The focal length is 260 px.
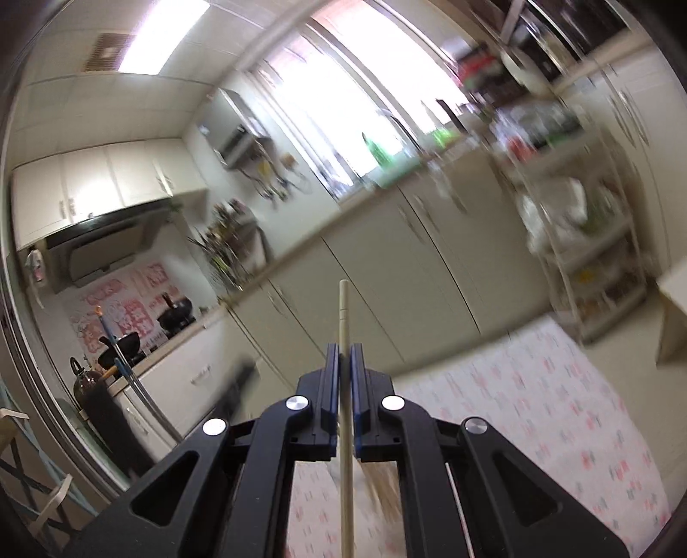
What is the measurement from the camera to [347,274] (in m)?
1.09

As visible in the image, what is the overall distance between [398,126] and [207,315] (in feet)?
4.94

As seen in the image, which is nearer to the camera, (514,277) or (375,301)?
(514,277)

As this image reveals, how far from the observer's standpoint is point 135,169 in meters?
1.28

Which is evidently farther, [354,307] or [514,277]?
[354,307]

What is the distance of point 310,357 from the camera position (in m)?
1.36

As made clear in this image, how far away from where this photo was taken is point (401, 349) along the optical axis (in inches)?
45.58

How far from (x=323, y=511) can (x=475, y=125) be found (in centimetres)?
106.8

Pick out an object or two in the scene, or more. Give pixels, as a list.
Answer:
- chopstick (344,309)

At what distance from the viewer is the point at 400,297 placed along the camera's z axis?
41.55 inches

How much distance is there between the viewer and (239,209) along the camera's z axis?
1708 millimetres

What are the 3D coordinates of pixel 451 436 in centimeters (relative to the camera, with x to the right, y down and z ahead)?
(3.3, 4.6, 6.8)

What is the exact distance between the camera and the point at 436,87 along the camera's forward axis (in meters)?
1.15

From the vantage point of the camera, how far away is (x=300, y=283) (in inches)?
47.00

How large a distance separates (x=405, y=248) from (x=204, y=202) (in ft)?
5.70

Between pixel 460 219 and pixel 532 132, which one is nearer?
pixel 532 132

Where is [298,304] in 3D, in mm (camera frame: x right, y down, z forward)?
(-223, 80, 1246)

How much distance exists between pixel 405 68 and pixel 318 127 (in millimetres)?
700
